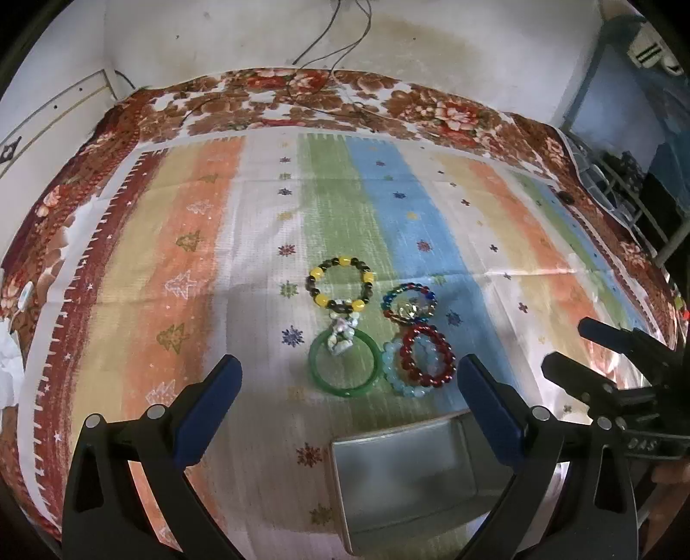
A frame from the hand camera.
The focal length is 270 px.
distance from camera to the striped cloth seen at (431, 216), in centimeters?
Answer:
41.1 cm.
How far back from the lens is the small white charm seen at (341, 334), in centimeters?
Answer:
26.6 cm.
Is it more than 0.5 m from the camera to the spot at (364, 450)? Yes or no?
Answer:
No.
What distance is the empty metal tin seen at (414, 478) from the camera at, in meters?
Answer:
0.188 m.
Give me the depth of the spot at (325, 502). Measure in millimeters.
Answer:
167 mm.
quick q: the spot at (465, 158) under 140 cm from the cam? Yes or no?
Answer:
Yes.
